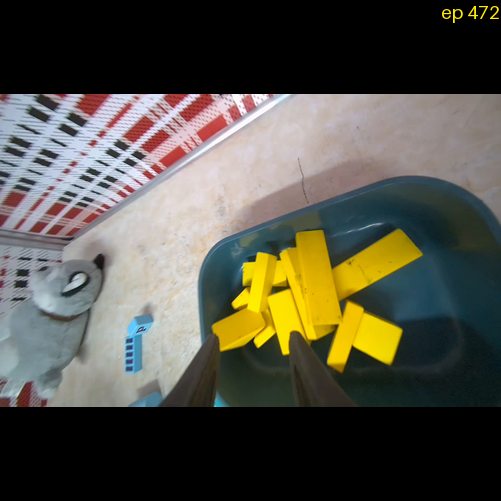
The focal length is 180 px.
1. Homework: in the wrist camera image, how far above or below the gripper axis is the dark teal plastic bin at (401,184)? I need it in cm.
Up: 6.9 centimeters
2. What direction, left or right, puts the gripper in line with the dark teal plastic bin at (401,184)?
Right
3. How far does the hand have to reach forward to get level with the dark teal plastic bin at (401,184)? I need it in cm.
7.7 centimeters
